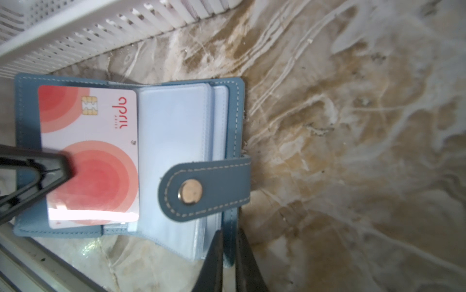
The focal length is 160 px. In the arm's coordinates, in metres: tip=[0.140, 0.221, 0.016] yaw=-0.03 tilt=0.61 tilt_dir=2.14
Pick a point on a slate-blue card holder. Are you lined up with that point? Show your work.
Slate-blue card holder: pixel (176, 156)
Spot straight below the gripper: (227, 238)
Gap right in the image ≈ -0.028 m
Gap up in the image ≈ 0.044 m
Image right, in the arm's axes = (cos(yaw), sin(yaw)) = (cos(-0.03), sin(-0.03)) = (1.000, -0.030)
Image up, in the arm's axes = (-sin(yaw), cos(yaw)) = (0.030, 1.000)
Move = gap right · image right + gap up · image up = -0.028 · (1.000, -0.030) + 0.044 · (0.030, 1.000) = (-0.027, 0.045) m
New position = tip + move = (0.140, 0.221) + (-0.027, 0.045) = (0.113, 0.266) m
Length of the move = √((-0.027)² + 0.045²) = 0.052 m
Lined up (within 0.02 m)? 0.052 ≥ 0.02, so no
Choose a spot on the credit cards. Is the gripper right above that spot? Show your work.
Credit cards: pixel (88, 156)
Spot straight below the gripper: (227, 238)
Gap right in the image ≈ -0.086 m
Gap up in the image ≈ 0.044 m
Image right, in the arm's axes = (cos(yaw), sin(yaw)) = (cos(-0.03), sin(-0.03)) = (1.000, -0.030)
Image up, in the arm's axes = (-sin(yaw), cos(yaw)) = (0.030, 1.000)
Move = gap right · image right + gap up · image up = -0.086 · (1.000, -0.030) + 0.044 · (0.030, 1.000) = (-0.085, 0.047) m
New position = tip + move = (0.140, 0.221) + (-0.085, 0.047) = (0.055, 0.268) m
Length of the move = √((-0.085)² + 0.047²) = 0.097 m
Lined up (within 0.02 m)? 0.097 ≥ 0.02, so no
